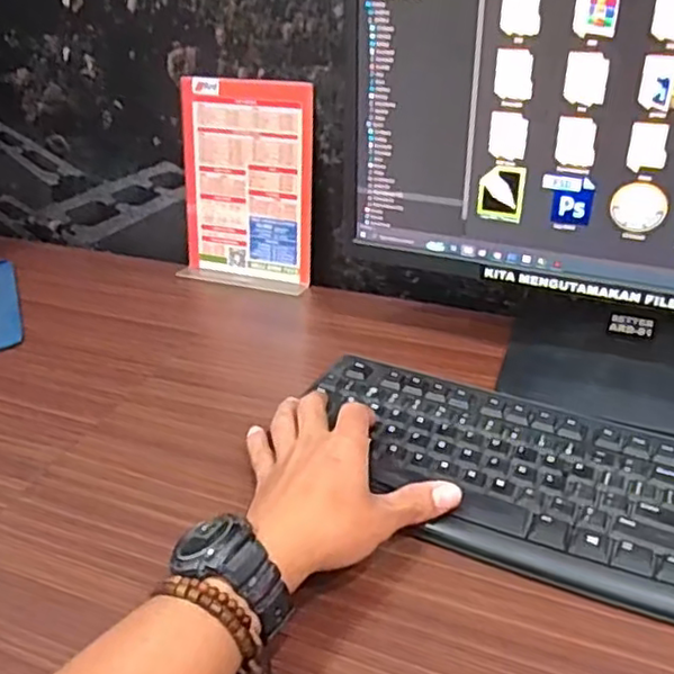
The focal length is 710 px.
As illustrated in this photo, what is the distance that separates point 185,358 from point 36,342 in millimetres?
150

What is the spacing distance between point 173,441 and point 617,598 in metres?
0.321

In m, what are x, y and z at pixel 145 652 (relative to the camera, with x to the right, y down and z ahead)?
(-0.084, 0.137, 0.314)

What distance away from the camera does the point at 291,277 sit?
77.6cm

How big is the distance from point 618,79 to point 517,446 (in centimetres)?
26.9

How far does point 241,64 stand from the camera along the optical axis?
0.716m

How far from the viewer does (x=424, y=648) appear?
1.299 feet

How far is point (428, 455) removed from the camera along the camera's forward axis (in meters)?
0.499

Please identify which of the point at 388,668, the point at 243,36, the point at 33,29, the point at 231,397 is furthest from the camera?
the point at 33,29

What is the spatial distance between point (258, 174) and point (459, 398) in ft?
1.145

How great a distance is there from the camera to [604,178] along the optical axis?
53.4cm

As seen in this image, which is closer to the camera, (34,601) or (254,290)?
(34,601)

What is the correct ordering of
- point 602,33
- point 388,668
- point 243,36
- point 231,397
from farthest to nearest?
point 243,36 → point 231,397 → point 602,33 → point 388,668

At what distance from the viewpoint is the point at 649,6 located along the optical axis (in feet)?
1.549

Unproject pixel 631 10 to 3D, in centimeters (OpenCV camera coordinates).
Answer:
(19.9, -22.1, 47.8)

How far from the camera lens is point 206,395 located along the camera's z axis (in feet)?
1.966

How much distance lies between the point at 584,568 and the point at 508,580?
4.4 centimetres

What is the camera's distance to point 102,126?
2.693 feet

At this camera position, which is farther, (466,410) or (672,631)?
(466,410)

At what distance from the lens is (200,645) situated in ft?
1.048

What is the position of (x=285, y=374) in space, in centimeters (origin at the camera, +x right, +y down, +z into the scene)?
(-4.6, 3.3, 63.3)

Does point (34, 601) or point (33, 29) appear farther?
point (33, 29)

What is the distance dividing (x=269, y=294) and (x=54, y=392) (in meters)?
0.264
